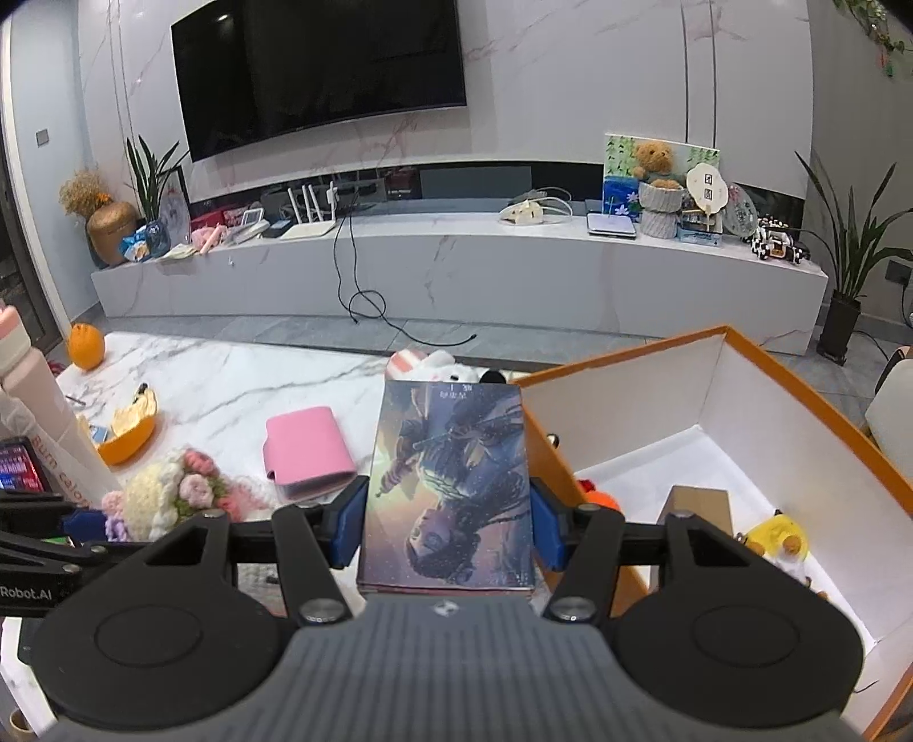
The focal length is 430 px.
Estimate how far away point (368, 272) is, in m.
1.378
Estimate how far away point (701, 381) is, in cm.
33.4
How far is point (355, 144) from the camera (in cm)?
135.9
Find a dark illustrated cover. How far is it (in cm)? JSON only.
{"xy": [450, 484], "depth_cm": 13.0}
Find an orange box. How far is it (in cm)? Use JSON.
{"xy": [799, 399], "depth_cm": 24.1}
